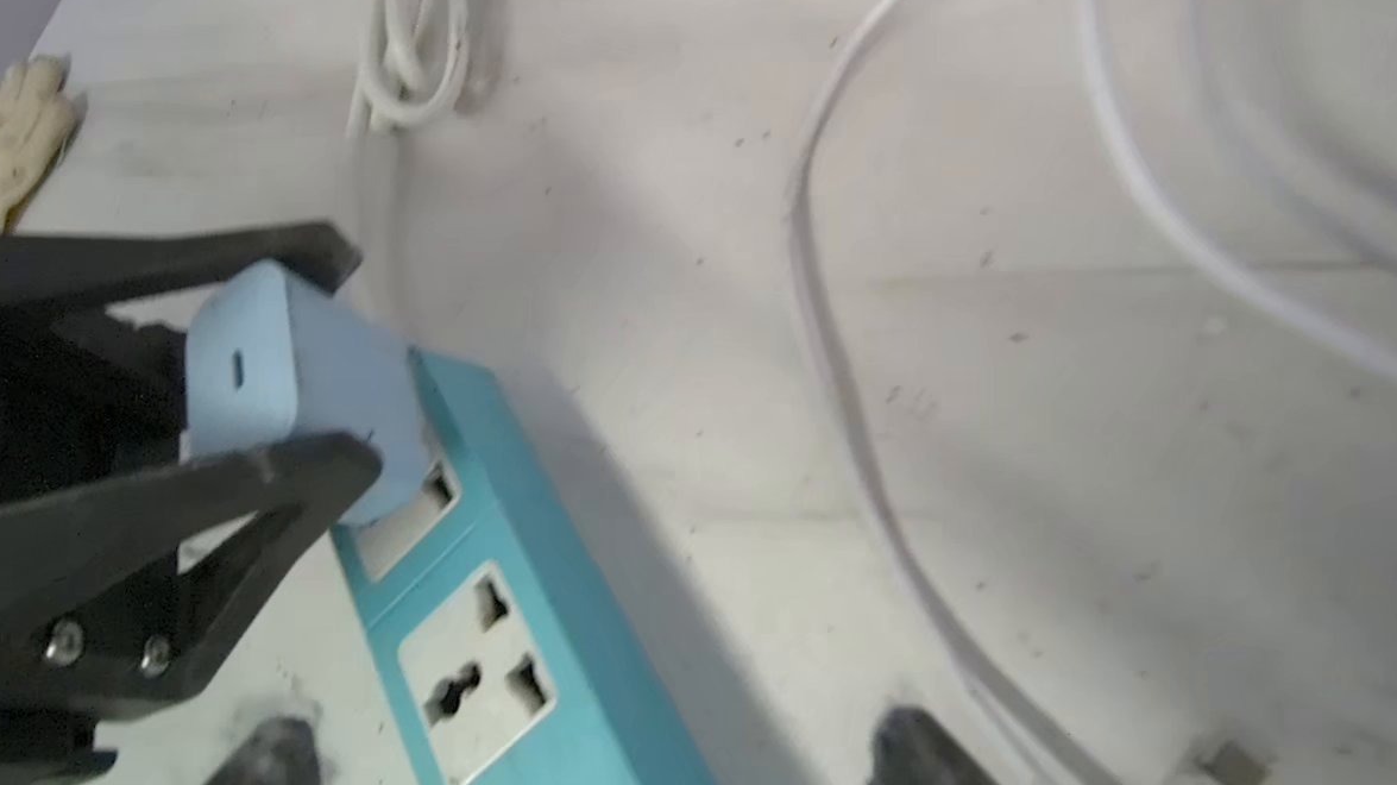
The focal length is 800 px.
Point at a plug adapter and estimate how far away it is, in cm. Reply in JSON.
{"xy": [296, 396], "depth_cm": 15.8}
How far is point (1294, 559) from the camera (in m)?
0.14
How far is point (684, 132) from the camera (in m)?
0.23
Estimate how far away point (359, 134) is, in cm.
30.1
